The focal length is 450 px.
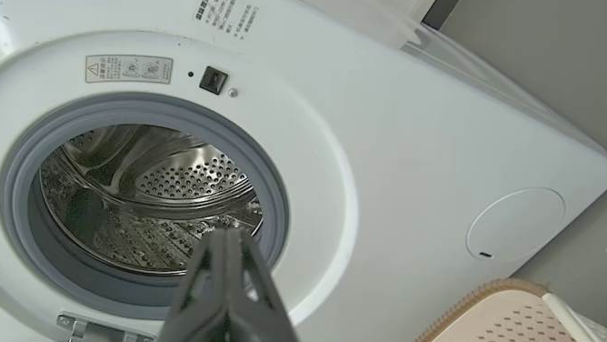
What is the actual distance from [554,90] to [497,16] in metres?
0.234

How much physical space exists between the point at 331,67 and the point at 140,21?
0.173 m

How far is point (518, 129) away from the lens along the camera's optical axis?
50.4cm

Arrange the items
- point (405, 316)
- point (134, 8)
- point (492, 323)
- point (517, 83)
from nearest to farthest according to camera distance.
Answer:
point (134, 8)
point (492, 323)
point (405, 316)
point (517, 83)

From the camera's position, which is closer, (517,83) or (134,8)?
(134,8)

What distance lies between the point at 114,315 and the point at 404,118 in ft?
1.512

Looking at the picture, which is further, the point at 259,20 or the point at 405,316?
the point at 405,316

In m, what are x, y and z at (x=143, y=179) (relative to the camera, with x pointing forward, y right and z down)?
(0.905, -0.336, 0.016)

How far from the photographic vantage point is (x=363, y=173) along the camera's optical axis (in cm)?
49.9

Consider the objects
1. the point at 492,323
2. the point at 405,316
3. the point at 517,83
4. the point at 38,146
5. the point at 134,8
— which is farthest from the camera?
the point at 517,83

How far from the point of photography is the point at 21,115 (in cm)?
41.8

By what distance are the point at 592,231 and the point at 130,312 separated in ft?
1.974

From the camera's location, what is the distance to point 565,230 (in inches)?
24.53

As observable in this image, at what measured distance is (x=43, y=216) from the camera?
0.520 metres

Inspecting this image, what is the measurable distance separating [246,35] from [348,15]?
0.345 feet

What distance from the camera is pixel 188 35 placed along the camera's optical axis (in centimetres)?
39.2

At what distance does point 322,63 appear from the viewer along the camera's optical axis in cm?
42.8

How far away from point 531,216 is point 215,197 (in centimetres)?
57.7

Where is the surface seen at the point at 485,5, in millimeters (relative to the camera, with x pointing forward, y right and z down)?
(941, 332, -304)

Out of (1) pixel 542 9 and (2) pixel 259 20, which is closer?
(2) pixel 259 20

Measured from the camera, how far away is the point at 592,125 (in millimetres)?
655

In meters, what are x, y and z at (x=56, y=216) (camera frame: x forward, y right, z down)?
(0.553, -0.330, 0.058)

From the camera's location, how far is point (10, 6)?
35.4 cm
